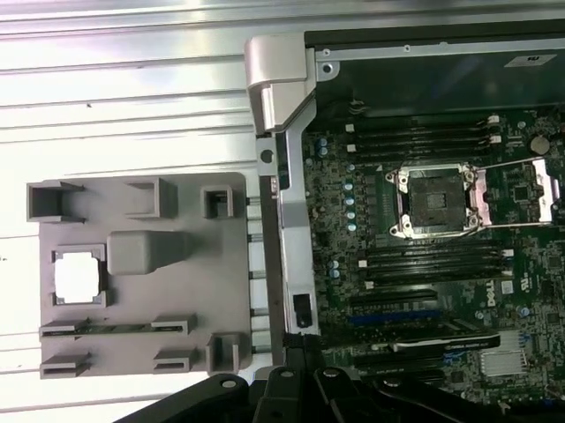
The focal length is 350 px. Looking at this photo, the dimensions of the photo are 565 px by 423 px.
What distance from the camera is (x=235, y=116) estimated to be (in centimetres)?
38.1

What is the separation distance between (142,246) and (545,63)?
321 millimetres

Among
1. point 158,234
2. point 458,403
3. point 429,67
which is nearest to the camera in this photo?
point 458,403

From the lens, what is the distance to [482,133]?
36.0 cm

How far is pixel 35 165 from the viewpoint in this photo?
0.37 metres

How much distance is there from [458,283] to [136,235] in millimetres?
313

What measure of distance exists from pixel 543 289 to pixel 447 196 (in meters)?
0.14

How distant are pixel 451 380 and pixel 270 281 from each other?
212mm

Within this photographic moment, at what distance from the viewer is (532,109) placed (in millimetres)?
368

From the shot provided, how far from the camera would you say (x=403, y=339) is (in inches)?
11.46

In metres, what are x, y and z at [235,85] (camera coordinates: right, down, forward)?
(-0.050, -0.144, 0.382)

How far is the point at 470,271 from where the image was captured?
35.7cm

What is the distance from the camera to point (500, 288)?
1.183ft

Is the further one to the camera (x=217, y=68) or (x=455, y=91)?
(x=217, y=68)

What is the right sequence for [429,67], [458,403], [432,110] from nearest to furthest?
1. [458,403]
2. [429,67]
3. [432,110]

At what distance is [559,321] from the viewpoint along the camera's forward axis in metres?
0.36

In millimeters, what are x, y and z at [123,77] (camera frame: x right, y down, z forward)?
(-173, -152, 381)

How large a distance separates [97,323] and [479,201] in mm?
415

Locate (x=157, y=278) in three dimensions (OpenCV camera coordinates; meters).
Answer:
(-0.129, 0.065, 0.366)

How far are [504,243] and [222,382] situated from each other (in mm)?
358

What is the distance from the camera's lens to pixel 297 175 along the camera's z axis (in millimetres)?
224

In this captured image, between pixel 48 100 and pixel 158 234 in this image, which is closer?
pixel 158 234

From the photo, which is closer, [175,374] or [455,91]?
[455,91]
